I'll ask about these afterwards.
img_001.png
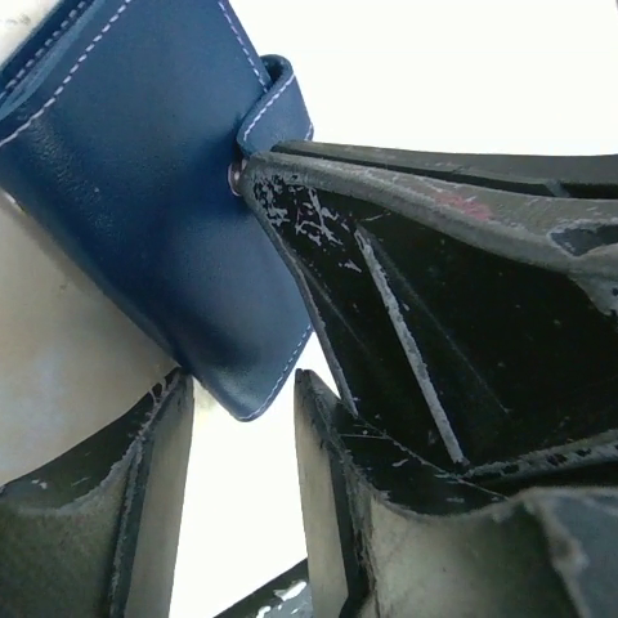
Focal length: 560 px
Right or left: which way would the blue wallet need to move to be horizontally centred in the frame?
right
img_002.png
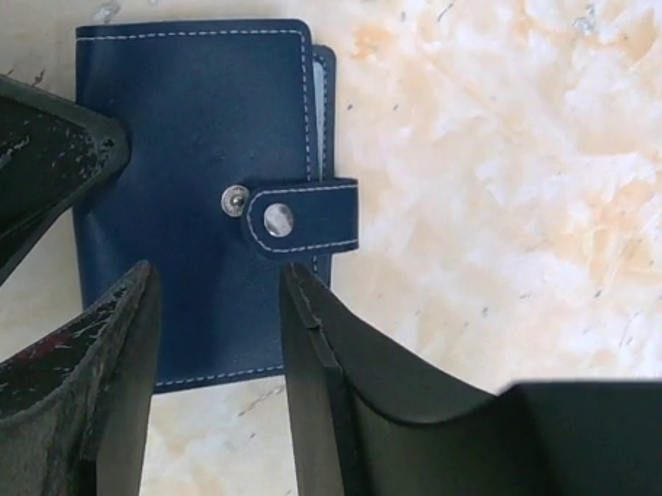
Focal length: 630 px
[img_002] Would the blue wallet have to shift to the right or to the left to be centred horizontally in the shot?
right
